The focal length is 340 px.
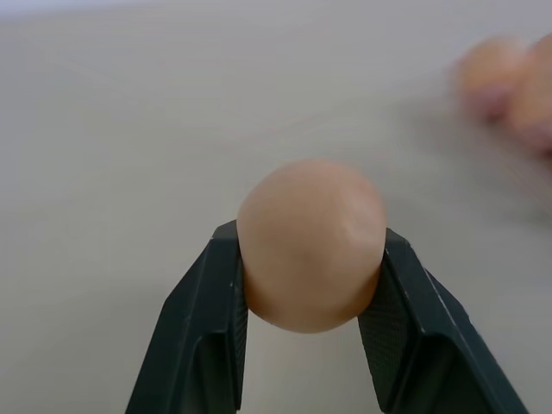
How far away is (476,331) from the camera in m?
0.06

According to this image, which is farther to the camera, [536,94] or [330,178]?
[536,94]

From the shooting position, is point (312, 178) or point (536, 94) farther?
point (536, 94)

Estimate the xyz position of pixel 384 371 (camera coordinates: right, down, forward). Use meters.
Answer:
(0.022, 0.033, 0.068)

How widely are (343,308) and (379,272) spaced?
1.1 cm

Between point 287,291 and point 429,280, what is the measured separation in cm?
2.8

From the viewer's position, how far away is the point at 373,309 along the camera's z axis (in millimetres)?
74

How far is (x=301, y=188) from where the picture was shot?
7.1 centimetres

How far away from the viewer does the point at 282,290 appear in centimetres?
6.9

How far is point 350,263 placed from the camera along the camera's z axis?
0.07 meters

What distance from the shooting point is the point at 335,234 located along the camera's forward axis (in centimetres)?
6.8

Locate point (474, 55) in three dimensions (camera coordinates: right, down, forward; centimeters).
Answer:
(11.5, -8.8, 19.2)

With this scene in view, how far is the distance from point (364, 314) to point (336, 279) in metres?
0.02

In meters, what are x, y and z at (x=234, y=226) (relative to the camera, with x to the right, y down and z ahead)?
(-0.010, 0.004, 0.081)

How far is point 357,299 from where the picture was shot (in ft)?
0.23

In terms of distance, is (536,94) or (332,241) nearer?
(332,241)

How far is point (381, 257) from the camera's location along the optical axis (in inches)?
2.81

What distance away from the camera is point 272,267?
0.07 meters

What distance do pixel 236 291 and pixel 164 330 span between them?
0.01 m

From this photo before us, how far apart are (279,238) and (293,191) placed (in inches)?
0.40
